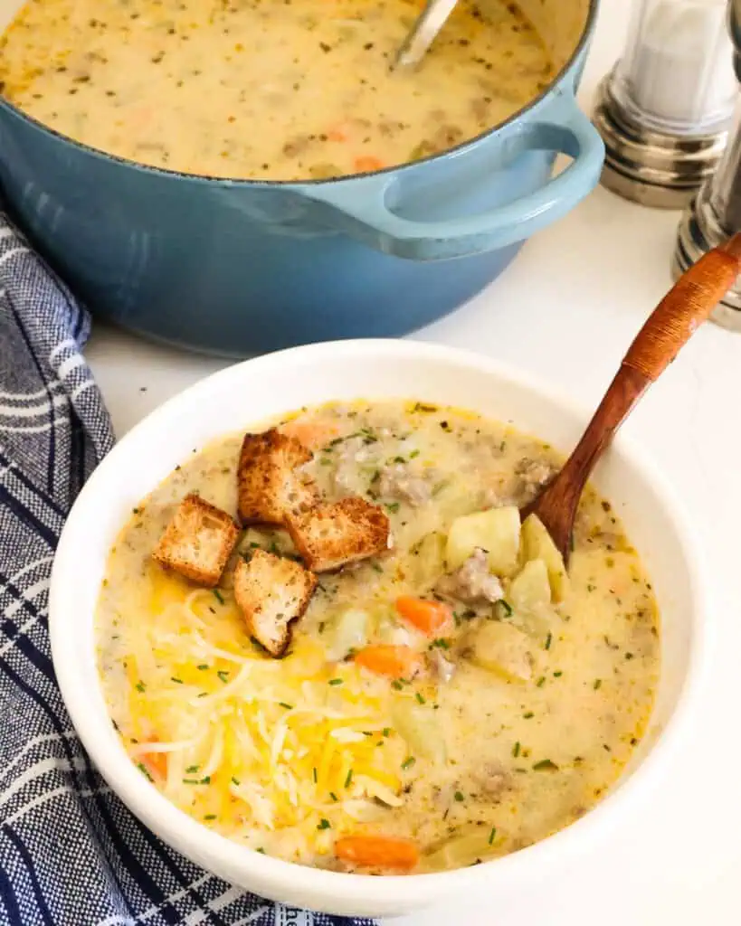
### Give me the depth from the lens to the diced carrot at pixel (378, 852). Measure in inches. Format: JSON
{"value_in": 17.3}

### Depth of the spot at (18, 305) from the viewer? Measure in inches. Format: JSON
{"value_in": 22.4}

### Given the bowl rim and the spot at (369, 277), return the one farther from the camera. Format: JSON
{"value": "spot at (369, 277)"}

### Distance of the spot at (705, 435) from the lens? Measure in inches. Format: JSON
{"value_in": 23.2}

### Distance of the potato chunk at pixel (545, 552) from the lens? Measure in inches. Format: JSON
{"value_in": 19.2}

